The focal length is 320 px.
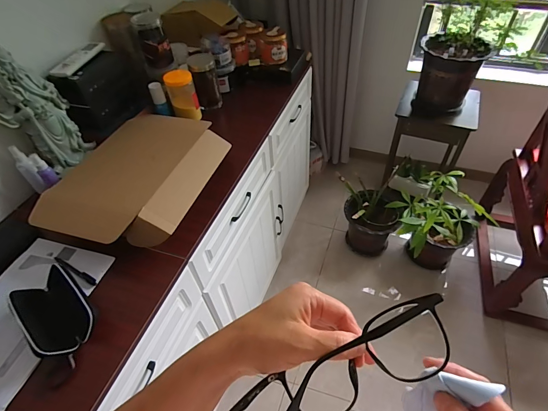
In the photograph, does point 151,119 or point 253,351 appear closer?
point 253,351

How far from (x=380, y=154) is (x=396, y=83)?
0.400 meters

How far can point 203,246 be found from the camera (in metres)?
0.785

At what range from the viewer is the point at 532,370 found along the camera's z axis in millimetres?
1238

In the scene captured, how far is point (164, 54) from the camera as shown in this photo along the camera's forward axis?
39.55 inches

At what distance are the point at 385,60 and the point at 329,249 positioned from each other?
38.49 inches

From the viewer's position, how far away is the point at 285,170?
1305 millimetres

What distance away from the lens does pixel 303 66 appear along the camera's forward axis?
4.048 ft

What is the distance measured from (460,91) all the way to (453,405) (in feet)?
4.377

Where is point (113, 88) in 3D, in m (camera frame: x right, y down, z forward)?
(-0.472, -0.346, 0.973)

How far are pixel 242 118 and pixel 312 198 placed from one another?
2.734 feet

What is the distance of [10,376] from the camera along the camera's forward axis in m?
0.580

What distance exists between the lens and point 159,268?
70.6 cm

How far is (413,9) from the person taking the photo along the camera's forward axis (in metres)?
1.409

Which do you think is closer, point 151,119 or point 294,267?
point 151,119

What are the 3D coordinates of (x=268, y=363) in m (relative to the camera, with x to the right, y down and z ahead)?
(-0.004, 0.120, 0.246)

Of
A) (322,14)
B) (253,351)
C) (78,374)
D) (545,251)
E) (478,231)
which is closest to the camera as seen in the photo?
(253,351)

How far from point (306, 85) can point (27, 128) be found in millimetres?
949

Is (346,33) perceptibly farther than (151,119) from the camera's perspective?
Yes

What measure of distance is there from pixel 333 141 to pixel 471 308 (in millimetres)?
1110

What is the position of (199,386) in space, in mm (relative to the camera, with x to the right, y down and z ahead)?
(-57, 141, 254)

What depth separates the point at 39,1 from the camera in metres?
0.797

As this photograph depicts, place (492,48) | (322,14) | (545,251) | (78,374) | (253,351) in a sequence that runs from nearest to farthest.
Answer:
(253,351)
(78,374)
(545,251)
(492,48)
(322,14)
